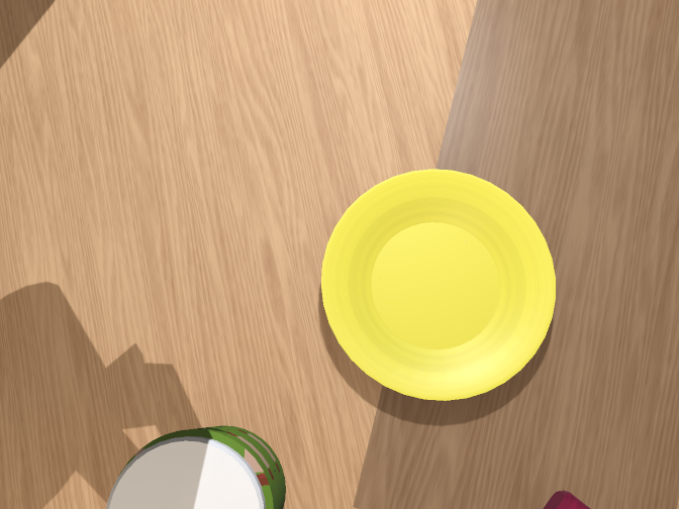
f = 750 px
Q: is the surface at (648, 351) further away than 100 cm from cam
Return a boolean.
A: False
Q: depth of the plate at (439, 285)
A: 55.5 cm.
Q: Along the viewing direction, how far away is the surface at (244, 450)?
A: 40.5 cm.
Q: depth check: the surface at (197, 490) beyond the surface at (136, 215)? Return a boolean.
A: False
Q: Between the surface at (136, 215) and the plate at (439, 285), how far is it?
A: 23.3 cm.
